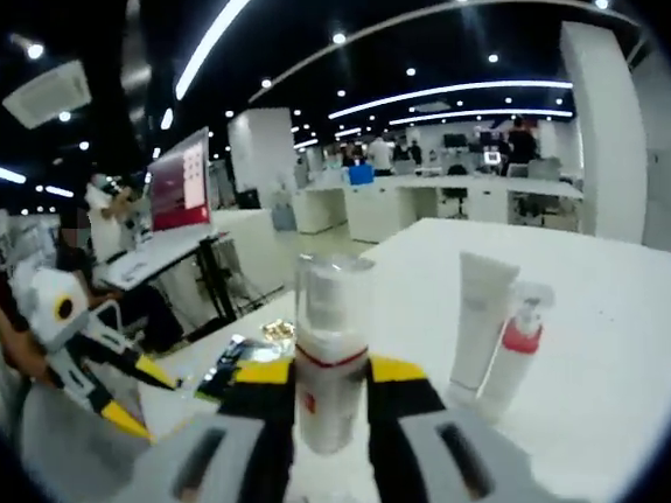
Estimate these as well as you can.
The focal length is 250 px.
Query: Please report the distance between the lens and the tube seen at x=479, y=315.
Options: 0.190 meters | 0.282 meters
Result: 0.190 meters
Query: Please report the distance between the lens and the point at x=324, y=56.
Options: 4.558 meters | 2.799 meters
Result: 2.799 meters
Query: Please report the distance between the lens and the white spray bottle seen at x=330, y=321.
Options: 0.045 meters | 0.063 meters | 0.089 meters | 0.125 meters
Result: 0.089 meters
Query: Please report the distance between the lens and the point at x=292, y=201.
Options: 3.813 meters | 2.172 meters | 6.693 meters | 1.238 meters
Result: 3.813 meters
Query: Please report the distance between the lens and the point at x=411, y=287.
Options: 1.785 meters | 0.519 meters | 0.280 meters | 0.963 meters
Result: 0.519 meters
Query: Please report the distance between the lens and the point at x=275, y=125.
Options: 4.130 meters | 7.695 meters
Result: 4.130 meters
